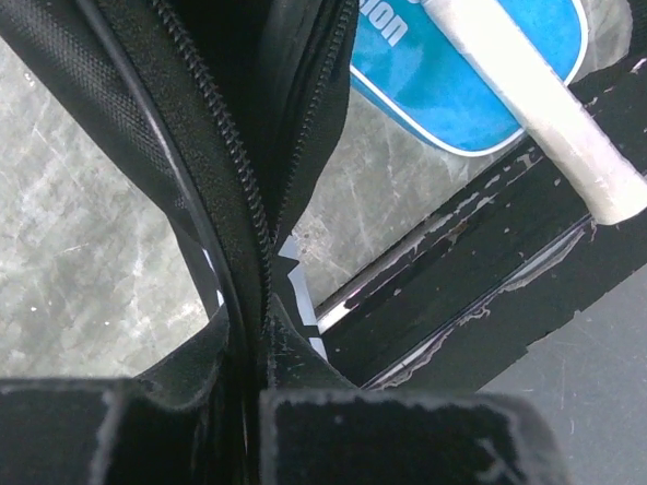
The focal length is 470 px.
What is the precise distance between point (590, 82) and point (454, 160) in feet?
0.284

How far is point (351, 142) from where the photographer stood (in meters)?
0.275

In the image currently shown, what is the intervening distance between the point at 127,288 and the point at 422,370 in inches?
7.84

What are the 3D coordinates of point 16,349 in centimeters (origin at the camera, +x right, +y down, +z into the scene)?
(-19.3, 6.7, 27.6)

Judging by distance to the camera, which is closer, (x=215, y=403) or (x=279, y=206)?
(x=215, y=403)

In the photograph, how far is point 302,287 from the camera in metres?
0.293

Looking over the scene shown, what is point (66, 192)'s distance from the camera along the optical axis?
255mm

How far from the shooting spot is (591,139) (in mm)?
254

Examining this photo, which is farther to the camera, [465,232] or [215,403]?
[465,232]

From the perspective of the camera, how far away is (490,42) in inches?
9.32

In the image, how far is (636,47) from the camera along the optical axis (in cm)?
28.5

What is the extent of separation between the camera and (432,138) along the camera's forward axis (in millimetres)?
263

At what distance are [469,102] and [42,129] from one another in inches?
9.14

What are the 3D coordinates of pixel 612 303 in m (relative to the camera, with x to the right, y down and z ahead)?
(0.192, 0.041, 0.333)

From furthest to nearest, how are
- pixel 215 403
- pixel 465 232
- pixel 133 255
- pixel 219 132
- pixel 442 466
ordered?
pixel 465 232 > pixel 133 255 > pixel 219 132 > pixel 215 403 > pixel 442 466

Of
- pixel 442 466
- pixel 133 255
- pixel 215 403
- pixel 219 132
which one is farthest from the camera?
pixel 133 255

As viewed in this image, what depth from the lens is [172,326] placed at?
0.950 feet

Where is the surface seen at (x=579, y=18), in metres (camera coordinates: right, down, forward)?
(0.131, -0.116, 0.256)

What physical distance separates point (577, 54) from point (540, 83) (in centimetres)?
3.8

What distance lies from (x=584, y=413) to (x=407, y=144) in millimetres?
241

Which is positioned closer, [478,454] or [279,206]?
[478,454]

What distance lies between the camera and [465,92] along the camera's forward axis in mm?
259

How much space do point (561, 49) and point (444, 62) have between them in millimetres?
62
